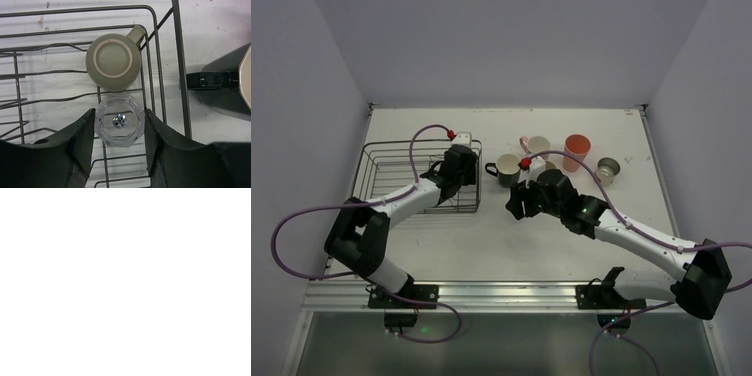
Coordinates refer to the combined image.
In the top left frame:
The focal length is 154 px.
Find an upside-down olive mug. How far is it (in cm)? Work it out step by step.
Location: (114, 60)
Opposite edges: (111, 91), (116, 33)
Size in pixels = √((116 - 111)² + (91 - 33)²) = 58 px
Physical size ≈ 6.0 cm
Depth = focal length × physical size / size in pixels = 154 × 6.0 / 58 = 15.9 cm
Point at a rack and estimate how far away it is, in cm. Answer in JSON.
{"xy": [181, 70], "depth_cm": 12.3}
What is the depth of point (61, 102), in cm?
23.0
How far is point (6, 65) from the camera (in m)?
0.228
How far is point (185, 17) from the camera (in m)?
0.237
